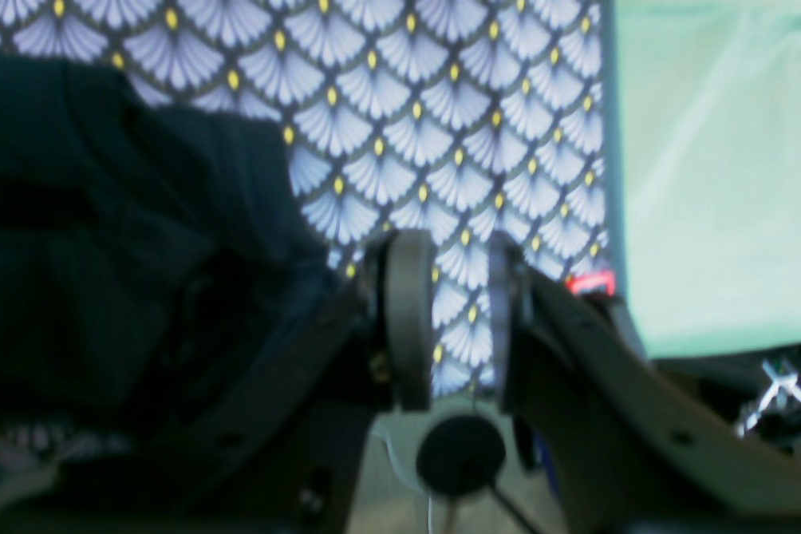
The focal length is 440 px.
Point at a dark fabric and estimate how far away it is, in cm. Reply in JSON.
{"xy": [128, 236], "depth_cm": 15.1}
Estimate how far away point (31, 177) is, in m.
0.143
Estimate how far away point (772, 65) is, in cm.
30.0
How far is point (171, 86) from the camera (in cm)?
17.1
